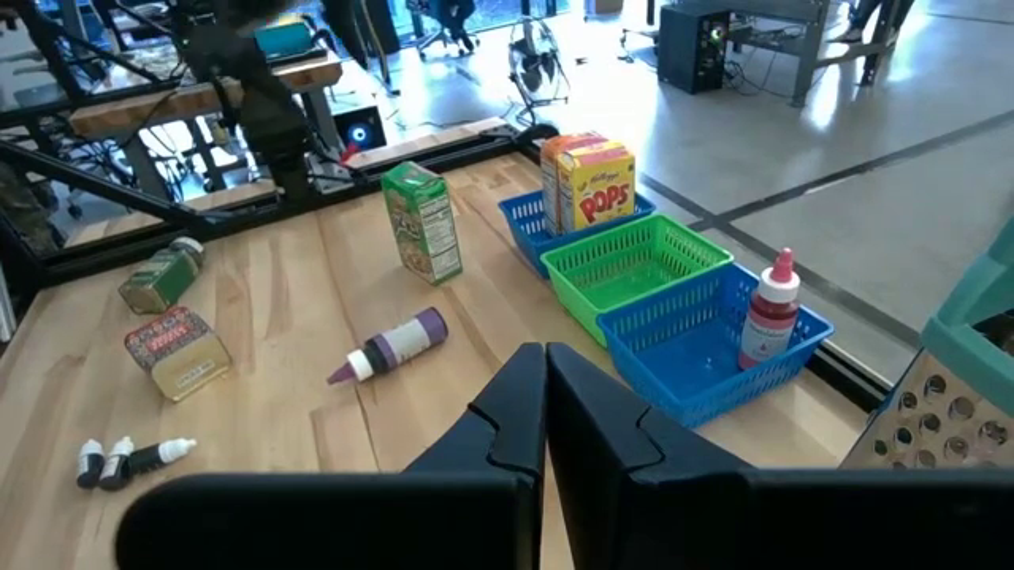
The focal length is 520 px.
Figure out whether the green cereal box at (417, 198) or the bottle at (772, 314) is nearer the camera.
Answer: bottle
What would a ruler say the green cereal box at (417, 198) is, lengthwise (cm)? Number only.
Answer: 13.9
